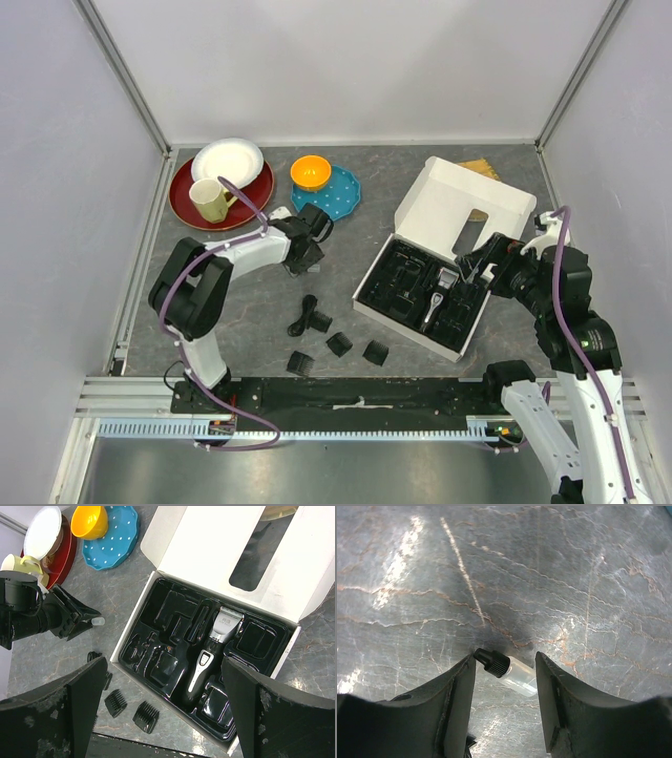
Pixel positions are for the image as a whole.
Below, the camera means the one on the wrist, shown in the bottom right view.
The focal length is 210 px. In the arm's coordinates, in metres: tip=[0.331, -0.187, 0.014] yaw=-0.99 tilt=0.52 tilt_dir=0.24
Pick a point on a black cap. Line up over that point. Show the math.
Black cap: at (497, 663)
Spot straight below the gripper: (505, 658)
Gap right in the picture: about -0.007 m
Gap up in the picture: about 0.001 m
Picture right, in the arm's axes = (cos(yaw), sin(yaw)) = (cos(-0.99), sin(-0.99)) = (0.549, -0.836)
Picture up, in the arm's axes = (-sin(yaw), cos(yaw)) = (0.836, 0.549)
Move = gap right * picture right + gap up * picture up = -0.007 * (0.549, -0.836) + 0.001 * (0.836, 0.549) = (-0.003, 0.006) m
Target = tip + move = (0.331, -0.187) + (-0.003, 0.006) = (0.328, -0.181) m
Distance to move = sqrt((-0.003)^2 + 0.006^2) = 0.007 m
Lined up before the move (within 0.02 m)? 0.007 < 0.02, so yes
